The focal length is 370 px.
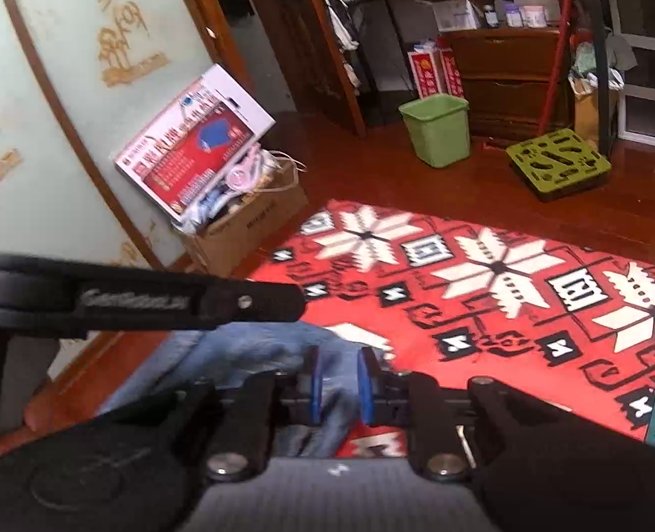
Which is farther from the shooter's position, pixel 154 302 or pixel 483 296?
pixel 483 296

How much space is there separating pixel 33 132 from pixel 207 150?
64.4 centimetres

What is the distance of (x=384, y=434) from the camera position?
0.659 feet

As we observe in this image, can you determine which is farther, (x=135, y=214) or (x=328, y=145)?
(x=328, y=145)

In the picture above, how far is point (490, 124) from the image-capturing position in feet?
4.471

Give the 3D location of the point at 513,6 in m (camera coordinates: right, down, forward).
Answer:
(0.681, -0.961, 1.010)

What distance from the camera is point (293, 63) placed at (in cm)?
221.8

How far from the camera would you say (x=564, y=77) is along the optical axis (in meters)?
1.000

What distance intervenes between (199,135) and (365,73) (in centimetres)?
91.5

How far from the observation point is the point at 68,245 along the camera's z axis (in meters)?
1.079

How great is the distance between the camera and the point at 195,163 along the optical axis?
4.004 feet

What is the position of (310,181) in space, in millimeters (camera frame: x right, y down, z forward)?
(-74, -372, 1635)

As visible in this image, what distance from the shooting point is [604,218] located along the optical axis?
0.886 metres

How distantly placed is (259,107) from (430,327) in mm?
1305

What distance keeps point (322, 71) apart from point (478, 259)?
1.880m

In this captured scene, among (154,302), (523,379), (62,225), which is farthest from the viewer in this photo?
(62,225)

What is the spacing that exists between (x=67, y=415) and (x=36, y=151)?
928 mm

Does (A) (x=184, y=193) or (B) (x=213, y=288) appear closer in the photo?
(B) (x=213, y=288)

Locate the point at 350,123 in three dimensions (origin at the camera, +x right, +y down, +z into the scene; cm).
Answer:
(11.7, -74.0, 184.6)

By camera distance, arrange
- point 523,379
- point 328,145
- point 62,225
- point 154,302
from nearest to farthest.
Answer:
point 154,302
point 523,379
point 62,225
point 328,145

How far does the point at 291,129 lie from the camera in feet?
7.604

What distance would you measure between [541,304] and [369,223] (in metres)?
0.186

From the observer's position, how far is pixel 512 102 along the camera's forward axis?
122.1 centimetres
